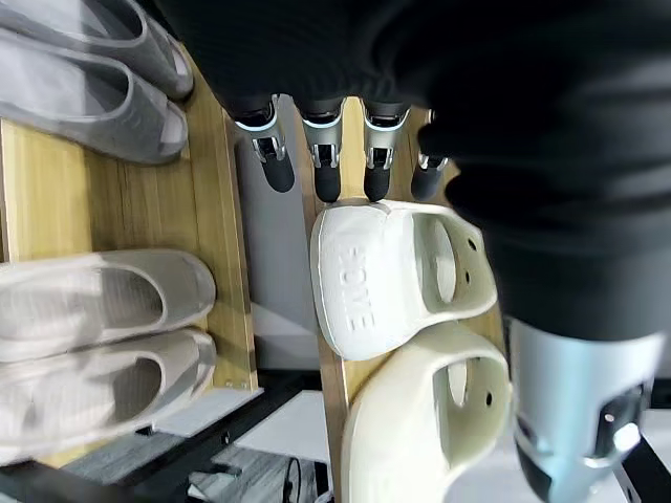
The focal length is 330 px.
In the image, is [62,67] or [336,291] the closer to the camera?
[336,291]

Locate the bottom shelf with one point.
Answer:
(225, 210)

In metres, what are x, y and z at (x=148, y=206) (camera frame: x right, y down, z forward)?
(-0.267, -0.088, 0.452)

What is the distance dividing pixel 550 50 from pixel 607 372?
0.059m

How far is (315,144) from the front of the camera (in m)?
0.147

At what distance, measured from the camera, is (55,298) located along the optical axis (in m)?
0.320

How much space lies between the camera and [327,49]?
2.58 inches

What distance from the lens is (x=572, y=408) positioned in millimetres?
71

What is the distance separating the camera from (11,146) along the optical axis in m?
0.324

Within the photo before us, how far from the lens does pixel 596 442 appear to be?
0.239 feet

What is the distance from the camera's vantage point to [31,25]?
1.070 feet

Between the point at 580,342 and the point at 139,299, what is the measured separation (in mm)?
434

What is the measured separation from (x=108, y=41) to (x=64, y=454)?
456 mm

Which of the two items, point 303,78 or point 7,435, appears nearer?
point 303,78

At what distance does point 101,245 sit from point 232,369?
236 mm

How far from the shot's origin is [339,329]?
178 millimetres

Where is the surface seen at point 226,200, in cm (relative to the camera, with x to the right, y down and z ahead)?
(-17.2, -10.4, 48.9)

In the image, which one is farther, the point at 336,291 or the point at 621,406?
the point at 336,291
